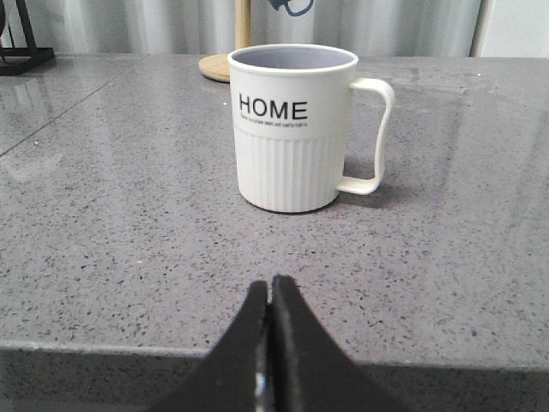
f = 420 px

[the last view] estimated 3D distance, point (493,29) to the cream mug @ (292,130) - 624 mm
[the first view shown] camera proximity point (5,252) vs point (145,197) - Point (5,252)
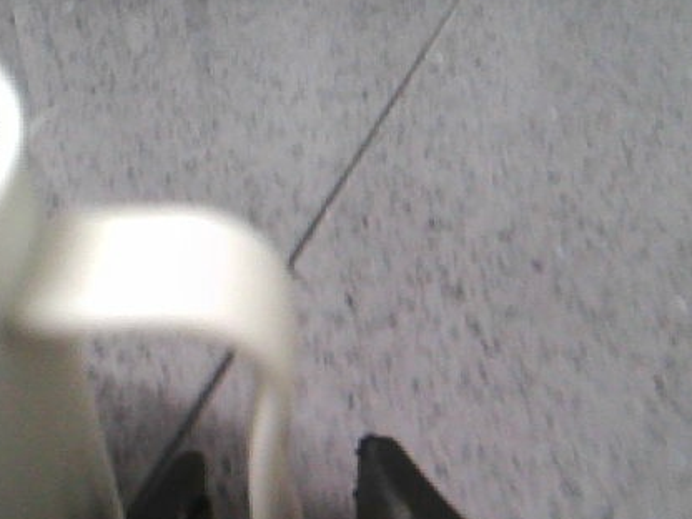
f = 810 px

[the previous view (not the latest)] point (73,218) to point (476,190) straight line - 280 mm
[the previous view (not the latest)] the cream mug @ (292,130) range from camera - 245 mm
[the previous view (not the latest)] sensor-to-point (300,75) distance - 228 mm
